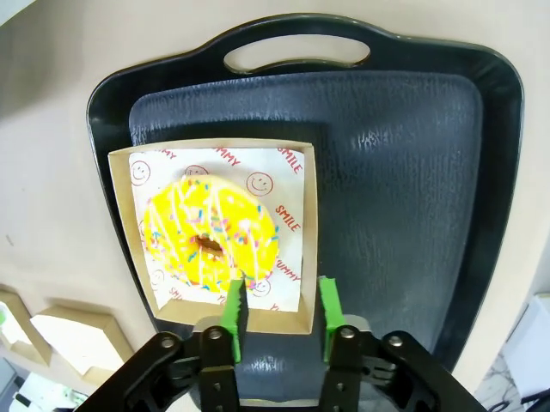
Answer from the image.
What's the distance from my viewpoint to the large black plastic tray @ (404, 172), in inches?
7.8
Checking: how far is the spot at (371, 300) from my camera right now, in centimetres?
24.9
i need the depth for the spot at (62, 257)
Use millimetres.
271
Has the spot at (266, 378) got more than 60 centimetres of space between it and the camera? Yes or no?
No
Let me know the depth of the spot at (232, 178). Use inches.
7.6
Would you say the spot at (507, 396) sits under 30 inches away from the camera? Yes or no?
No
